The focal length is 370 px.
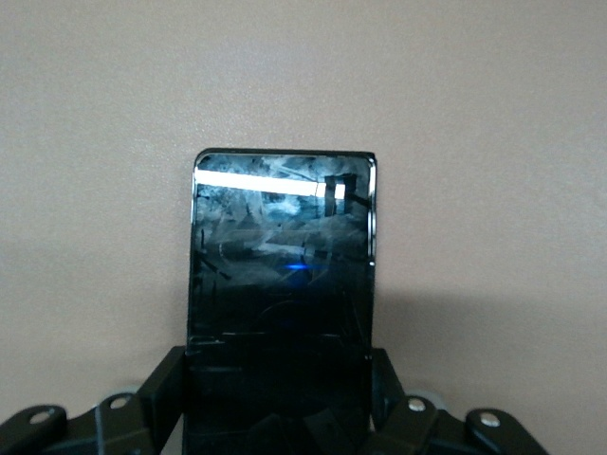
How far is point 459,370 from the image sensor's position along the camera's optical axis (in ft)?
0.50

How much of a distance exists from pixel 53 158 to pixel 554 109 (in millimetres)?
213

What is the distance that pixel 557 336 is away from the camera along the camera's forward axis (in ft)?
0.50

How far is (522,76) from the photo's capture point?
155 millimetres

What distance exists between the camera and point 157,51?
0.15m

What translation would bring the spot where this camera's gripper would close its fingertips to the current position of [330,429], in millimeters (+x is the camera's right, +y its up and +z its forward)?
(20, -16, -27)

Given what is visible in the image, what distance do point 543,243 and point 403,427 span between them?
10.3cm

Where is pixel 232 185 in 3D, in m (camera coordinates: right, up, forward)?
(-0.028, 0.016, 0.139)

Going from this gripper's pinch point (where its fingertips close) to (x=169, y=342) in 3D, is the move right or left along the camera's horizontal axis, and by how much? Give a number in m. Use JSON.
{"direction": "left", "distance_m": 0.046}

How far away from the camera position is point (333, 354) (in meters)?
0.14

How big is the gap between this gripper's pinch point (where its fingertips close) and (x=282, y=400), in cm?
2.7

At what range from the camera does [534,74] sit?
6.09 inches

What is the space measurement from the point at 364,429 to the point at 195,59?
0.16 metres

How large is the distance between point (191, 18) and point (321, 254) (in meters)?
0.12

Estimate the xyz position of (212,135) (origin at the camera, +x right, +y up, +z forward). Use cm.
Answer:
(-3.9, 3.9, 15.4)

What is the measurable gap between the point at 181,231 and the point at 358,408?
99mm

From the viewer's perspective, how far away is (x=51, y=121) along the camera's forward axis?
0.15m

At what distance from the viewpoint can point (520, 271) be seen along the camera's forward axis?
153 mm

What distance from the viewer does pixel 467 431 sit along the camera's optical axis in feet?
0.34

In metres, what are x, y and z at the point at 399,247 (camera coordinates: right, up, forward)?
(0.039, -0.008, 0.153)
